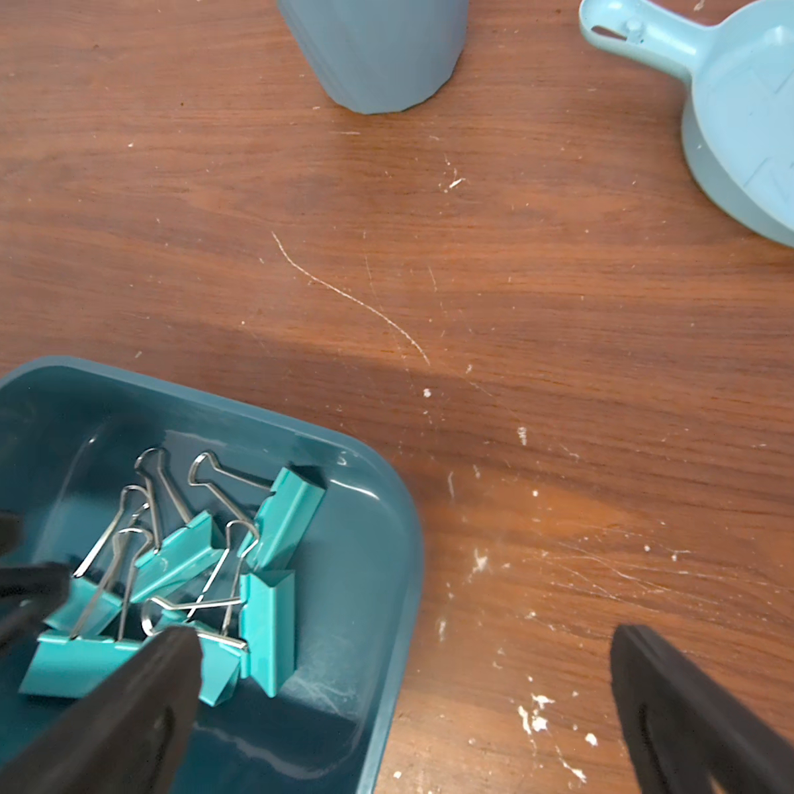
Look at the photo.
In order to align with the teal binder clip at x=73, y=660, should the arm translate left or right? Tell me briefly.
Hmm, left.
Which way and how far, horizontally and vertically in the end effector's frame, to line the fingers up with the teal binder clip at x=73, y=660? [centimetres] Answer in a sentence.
Shift 16.4 centimeters left and 12.9 centimeters down.
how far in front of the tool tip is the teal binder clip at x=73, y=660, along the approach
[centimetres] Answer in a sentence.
The teal binder clip at x=73, y=660 is 8.7 centimeters ahead.
